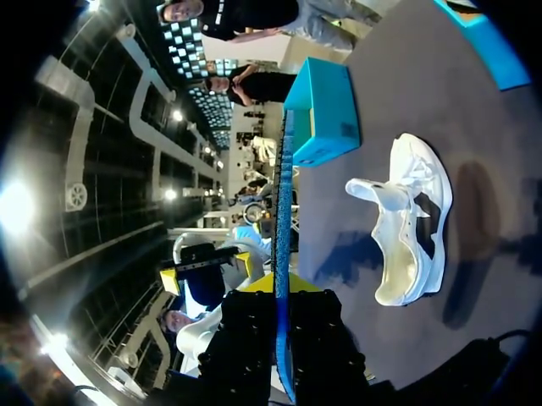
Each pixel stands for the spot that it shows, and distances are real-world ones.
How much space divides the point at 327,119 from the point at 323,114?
0.017 m

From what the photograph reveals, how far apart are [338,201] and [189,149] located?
7.585 meters

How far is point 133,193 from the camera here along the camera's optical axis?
386.6 cm

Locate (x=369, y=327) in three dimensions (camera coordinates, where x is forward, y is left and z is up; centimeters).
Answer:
(36.6, -24.0, -33.1)

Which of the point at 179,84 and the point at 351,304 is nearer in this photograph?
the point at 351,304

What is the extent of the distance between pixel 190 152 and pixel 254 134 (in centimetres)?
286.0

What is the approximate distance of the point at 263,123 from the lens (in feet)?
20.587

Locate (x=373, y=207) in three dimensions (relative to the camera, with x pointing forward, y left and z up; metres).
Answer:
(0.403, -0.227, 0.001)

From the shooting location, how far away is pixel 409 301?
19.7 centimetres

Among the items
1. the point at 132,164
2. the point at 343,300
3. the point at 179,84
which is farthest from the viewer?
the point at 179,84

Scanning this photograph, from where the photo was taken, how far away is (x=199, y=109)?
19.908 ft

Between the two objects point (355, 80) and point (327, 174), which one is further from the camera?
point (327, 174)

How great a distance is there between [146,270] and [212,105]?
657.0 cm

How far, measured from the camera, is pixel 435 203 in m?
0.193

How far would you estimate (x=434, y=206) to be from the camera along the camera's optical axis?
19.3cm

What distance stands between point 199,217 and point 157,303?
3774 mm

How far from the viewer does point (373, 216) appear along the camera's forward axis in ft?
1.338

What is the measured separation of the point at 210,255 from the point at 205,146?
7.576m

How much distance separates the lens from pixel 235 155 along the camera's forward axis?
21.198 feet

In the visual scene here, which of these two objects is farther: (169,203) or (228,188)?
(228,188)

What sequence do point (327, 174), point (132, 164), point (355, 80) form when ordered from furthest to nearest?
point (132, 164) > point (327, 174) > point (355, 80)

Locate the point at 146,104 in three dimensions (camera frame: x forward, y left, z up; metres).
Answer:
(3.675, 4.328, 3.288)

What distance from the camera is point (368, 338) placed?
35.6 cm
